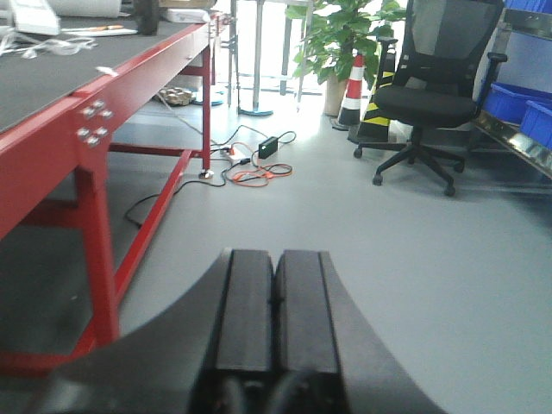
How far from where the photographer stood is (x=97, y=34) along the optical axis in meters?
1.198

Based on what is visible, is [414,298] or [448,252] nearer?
[414,298]

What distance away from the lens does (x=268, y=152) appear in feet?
8.177

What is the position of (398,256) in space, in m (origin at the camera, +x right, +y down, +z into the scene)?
(0.536, 0.282, 1.737)

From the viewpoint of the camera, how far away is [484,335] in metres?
1.396

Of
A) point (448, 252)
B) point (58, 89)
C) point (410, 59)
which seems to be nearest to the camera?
point (58, 89)

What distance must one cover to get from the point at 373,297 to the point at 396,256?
11.65 inches

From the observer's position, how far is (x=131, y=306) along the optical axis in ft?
4.472

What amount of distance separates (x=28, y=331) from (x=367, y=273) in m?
1.135

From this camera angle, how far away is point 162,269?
1.533 metres

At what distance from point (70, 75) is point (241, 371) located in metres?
0.836

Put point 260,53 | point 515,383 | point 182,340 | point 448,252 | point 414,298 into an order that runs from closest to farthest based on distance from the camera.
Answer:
point 182,340 → point 515,383 → point 414,298 → point 448,252 → point 260,53

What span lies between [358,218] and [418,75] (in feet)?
3.453

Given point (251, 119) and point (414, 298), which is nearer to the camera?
point (414, 298)

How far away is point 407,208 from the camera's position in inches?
83.25

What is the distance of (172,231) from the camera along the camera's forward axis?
175.4 cm

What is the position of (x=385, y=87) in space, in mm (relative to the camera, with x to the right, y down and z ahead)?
(639, -534, 2297)

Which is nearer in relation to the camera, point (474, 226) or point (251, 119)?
point (474, 226)

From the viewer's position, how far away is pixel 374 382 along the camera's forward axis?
0.235 feet

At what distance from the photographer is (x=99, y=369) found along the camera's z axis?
6.7cm

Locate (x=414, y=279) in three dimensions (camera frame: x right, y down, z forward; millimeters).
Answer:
(557, 347, 1619)

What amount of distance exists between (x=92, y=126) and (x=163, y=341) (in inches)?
27.73

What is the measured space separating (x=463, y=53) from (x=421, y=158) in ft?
2.264
